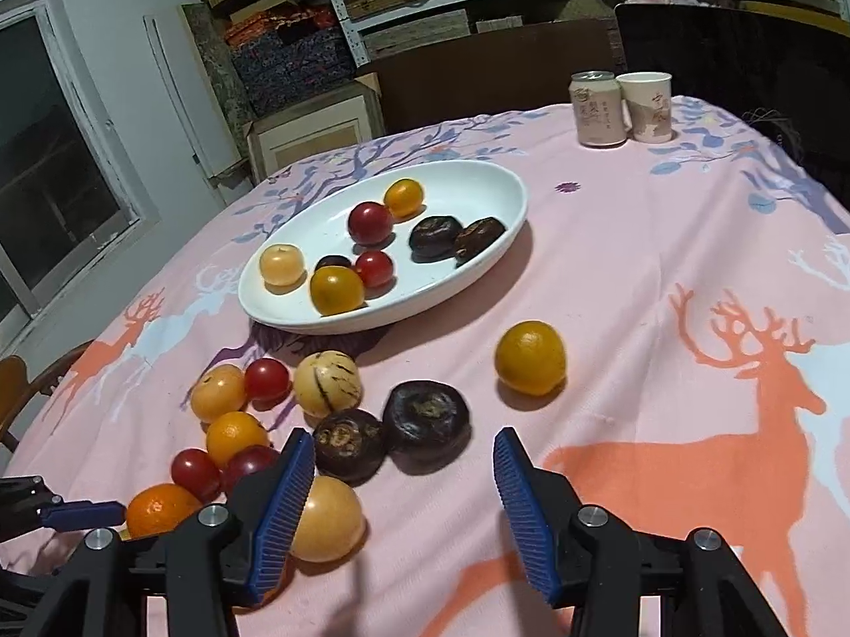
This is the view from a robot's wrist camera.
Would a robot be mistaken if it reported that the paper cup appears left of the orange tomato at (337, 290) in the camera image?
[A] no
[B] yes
[B] yes
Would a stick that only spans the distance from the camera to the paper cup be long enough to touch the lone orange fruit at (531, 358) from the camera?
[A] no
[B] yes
[B] yes
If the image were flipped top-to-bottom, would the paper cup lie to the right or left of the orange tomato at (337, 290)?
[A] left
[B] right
[B] right
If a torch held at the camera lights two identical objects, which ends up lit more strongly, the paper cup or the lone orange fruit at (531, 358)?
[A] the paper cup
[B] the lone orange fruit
[B] the lone orange fruit
